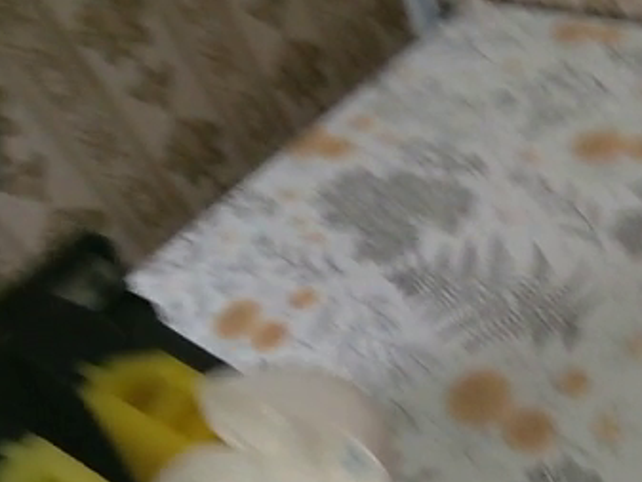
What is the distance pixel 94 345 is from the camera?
0.179m

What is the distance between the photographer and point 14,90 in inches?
26.30

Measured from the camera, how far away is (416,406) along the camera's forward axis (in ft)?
1.466

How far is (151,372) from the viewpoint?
0.175 m

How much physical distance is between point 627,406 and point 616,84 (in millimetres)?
320

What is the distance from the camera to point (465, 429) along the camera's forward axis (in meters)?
0.419

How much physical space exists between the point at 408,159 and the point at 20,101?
32.9 cm

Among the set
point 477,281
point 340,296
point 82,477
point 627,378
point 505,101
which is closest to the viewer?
point 82,477

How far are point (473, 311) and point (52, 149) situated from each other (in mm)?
415

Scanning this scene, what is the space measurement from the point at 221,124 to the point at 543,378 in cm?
47.0

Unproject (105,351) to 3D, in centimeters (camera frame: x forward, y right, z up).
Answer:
(17.8, -4.9, -2.6)

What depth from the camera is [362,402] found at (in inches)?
5.60

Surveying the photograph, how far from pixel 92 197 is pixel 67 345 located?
22.64 inches

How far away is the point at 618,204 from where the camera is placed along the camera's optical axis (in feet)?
1.642

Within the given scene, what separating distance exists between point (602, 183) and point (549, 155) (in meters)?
0.060

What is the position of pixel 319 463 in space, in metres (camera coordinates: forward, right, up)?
(0.142, 0.000, -0.043)

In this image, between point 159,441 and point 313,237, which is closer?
point 159,441

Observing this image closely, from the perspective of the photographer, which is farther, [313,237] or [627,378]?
[313,237]

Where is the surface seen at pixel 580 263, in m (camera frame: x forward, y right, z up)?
(0.477, 0.172, -0.015)

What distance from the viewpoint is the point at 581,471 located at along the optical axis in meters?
0.369

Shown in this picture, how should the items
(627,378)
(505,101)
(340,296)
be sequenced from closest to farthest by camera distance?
1. (627,378)
2. (340,296)
3. (505,101)

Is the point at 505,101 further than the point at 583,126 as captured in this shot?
Yes

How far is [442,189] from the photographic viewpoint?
23.37 inches
